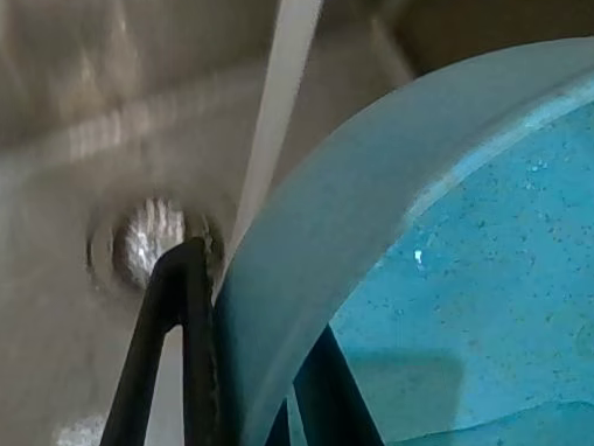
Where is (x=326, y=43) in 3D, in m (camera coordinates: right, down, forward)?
(0.019, -0.135, 0.611)

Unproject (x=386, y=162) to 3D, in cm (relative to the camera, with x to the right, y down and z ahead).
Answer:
(1.0, -0.7, 9.9)

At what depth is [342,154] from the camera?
11.2 cm

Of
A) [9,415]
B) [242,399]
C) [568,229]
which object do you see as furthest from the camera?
[9,415]

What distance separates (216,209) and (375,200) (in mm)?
479

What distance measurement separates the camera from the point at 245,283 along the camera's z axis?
0.110 meters

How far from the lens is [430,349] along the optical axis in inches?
6.36

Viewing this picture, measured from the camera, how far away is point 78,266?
0.528 meters

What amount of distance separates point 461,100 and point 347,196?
18 mm

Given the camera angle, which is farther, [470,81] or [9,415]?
[9,415]

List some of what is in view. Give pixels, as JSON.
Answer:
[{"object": "drain", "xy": [142, 243]}, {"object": "water stream", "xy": [295, 47]}]

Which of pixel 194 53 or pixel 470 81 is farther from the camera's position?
pixel 194 53

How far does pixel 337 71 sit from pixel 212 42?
0.133 meters

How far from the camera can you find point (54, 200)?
0.536 metres

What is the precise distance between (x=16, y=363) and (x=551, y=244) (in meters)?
0.419

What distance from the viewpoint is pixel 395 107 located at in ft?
0.372

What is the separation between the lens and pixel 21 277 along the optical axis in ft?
1.690

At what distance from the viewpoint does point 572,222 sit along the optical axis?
0.158 meters
